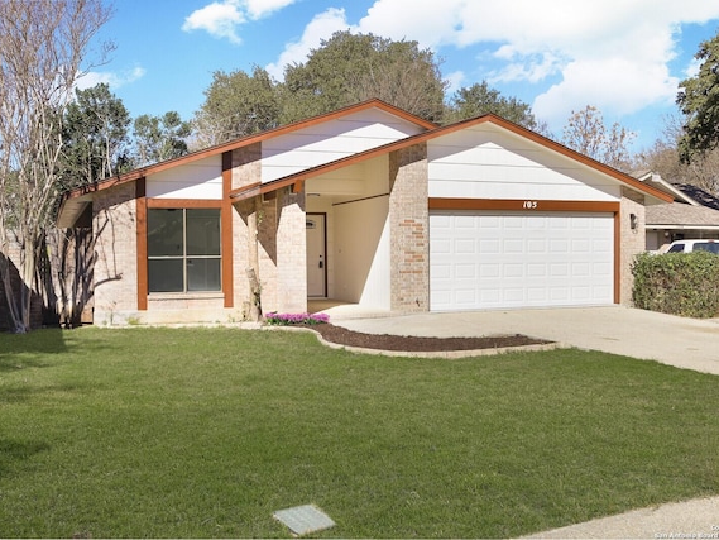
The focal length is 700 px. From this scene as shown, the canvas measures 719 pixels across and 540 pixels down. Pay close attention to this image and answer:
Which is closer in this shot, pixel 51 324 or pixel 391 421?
pixel 391 421

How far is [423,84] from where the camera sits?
143 ft

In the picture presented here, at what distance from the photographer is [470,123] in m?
16.8

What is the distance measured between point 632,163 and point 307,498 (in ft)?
152

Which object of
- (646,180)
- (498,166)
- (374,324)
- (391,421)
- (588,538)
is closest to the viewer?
(588,538)

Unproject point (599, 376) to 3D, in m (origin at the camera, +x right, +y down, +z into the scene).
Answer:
(3.13, 1.38, 9.07)

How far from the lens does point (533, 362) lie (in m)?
10.1

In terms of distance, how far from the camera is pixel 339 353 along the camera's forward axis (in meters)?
11.0

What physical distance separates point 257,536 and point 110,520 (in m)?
0.97

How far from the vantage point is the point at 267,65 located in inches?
2007

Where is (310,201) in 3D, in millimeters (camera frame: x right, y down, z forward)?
(-1384, -1916, 19517)

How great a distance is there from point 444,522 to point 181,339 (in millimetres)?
9245

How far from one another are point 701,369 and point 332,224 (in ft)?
38.9

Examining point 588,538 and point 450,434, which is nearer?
point 588,538

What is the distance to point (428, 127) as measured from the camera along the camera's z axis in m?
17.8

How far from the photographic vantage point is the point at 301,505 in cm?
466

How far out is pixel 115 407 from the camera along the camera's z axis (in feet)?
23.8

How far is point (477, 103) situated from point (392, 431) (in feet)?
141

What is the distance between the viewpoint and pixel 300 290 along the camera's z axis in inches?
605

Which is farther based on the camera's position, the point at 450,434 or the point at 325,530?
the point at 450,434

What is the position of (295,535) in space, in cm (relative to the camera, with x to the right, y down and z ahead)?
(-39, 160, 419)

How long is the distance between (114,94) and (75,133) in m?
2.67

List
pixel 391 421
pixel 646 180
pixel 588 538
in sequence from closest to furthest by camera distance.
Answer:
pixel 588 538
pixel 391 421
pixel 646 180
